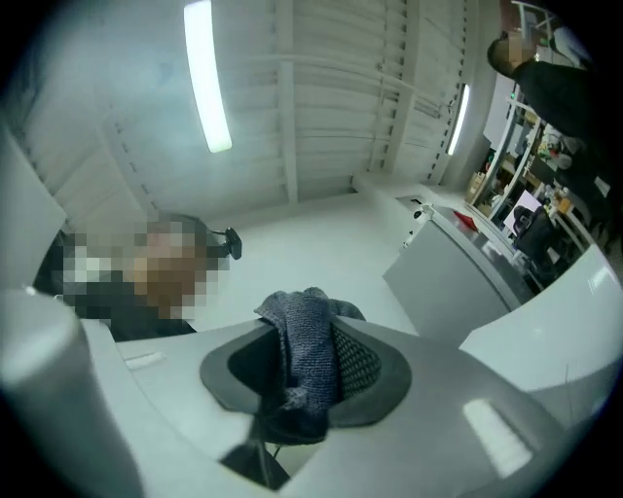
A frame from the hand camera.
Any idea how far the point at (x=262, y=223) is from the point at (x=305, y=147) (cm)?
My estimate is 88.9 centimeters.
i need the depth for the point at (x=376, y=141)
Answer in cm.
152.6 centimeters, roughly.
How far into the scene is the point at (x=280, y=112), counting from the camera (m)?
Somewhere near 1.013 meters.
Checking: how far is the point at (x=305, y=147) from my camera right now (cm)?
134.6 centimeters or so.
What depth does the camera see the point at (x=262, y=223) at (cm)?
It's roughly 133.1 centimeters from the lens.
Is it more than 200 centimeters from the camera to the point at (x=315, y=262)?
No.
